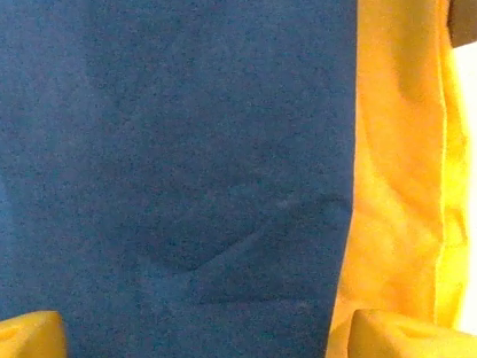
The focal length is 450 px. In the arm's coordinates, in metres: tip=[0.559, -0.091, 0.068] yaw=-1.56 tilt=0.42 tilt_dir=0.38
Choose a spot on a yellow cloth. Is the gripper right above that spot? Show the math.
Yellow cloth: at (406, 265)
Where the gripper would land: (211, 318)
Offset right in the image ≈ 0.042 m
Offset up in the image ≈ 0.013 m
Image right, in the arm's axes = (cos(yaw), sin(yaw)) = (cos(-1.56), sin(-1.56)) = (0.011, -1.000)
Image up, in the arm's axes = (-sin(yaw), cos(yaw)) = (1.000, 0.011)
Move = offset right × image right + offset up × image up = 0.042 × (0.011, -1.000) + 0.013 × (1.000, 0.011) = (0.013, -0.042) m
Target = tip + move = (0.559, -0.091) + (0.013, -0.042) = (0.572, -0.133) m
Distance to move = √(0.013² + (-0.042)²) = 0.044 m
Lined up (within 0.02 m)? 0.044 ≥ 0.02, so no
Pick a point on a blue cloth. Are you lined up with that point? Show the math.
Blue cloth: at (98, 82)
Where the gripper would land: (211, 318)
Offset right in the image ≈ -0.025 m
Offset up in the image ≈ 0.053 m
Image right, in the arm's axes = (cos(yaw), sin(yaw)) = (cos(-1.56), sin(-1.56)) = (0.011, -1.000)
Image up, in the arm's axes = (-sin(yaw), cos(yaw)) = (1.000, 0.011)
Move = offset right × image right + offset up × image up = -0.025 × (0.011, -1.000) + 0.053 × (1.000, 0.011) = (0.053, 0.026) m
Target = tip + move = (0.559, -0.091) + (0.053, 0.026) = (0.612, -0.065) m
Distance to move = √(0.053² + 0.026²) = 0.059 m
Lined up (within 0.02 m)? 0.059 ≥ 0.02, so no
